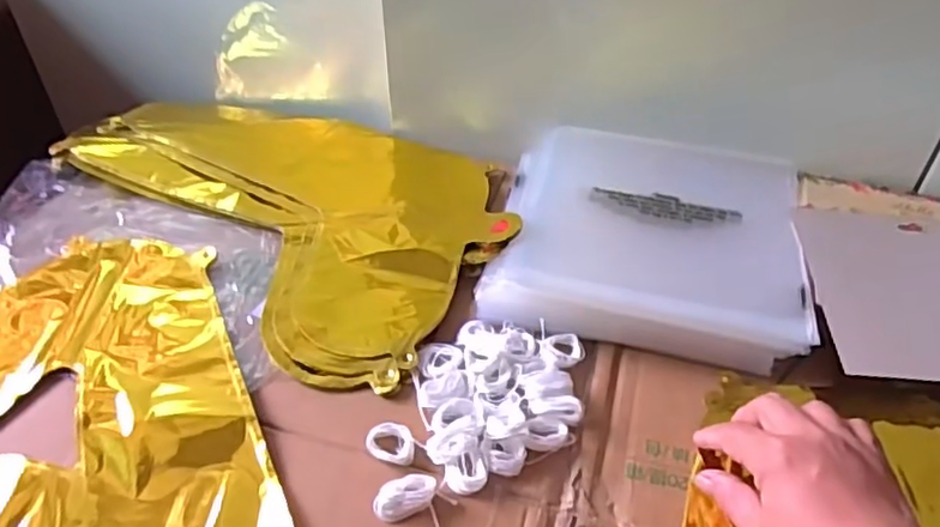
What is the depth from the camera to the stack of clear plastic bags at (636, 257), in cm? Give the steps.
Opposite edges: (483, 271), (818, 337)
True size across the line of sight ≈ 26.5 cm
Apparent size = sqrt((818 - 483)^2 + (337 - 271)^2) = 341 px
Focal length ≈ 740 px
Depth = focal length * true size / apparent size = 740 * 26.5 / 341 = 57.5 cm
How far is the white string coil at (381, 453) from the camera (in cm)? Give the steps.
Opposite edges: (364, 443), (415, 443)
True size across the line of sight ≈ 3.1 cm
Apparent size = 415 - 364 = 51 px
Depth = focal length * true size / apparent size = 740 * 3.1 / 51 = 45.0 cm
